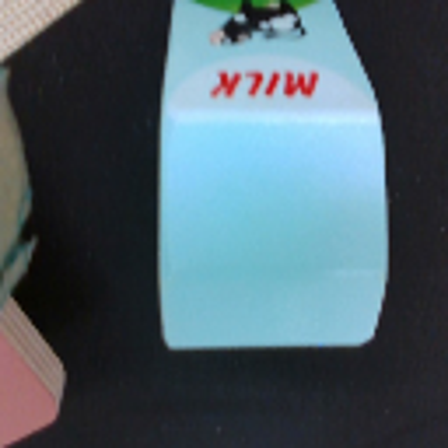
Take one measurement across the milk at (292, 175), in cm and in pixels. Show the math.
True span ≈ 4.4 cm
Edge pixels: (159, 175), (383, 175)
Span in pixels = 383 − 159 = 224 px
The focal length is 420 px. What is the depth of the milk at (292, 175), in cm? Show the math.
Distance from the camera = focal length × true span ÷ span in pixels = 420 × 4.4 ÷ 224 = 8.3 cm
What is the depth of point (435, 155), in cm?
15.8
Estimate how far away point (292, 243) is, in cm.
8.6
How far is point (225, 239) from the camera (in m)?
0.09
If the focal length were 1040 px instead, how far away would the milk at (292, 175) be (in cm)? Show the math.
Distance from the camera = focal length × true span ÷ span in pixels = 1040 × 4.4 ÷ 224 = 20.4 cm
